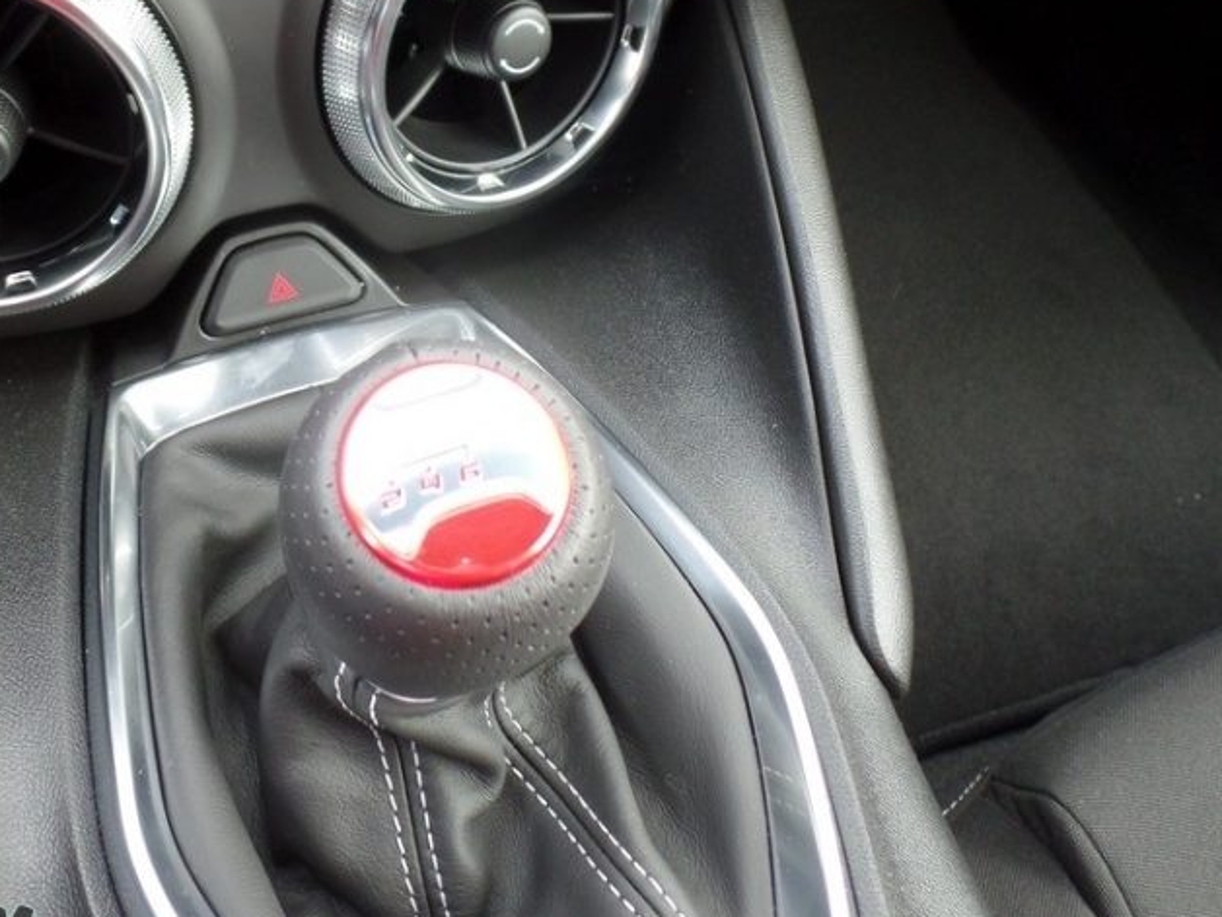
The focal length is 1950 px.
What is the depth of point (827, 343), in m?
0.429
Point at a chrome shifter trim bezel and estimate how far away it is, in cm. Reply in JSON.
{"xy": [133, 713], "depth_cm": 38.8}
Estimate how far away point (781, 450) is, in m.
0.429
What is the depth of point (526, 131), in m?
0.446
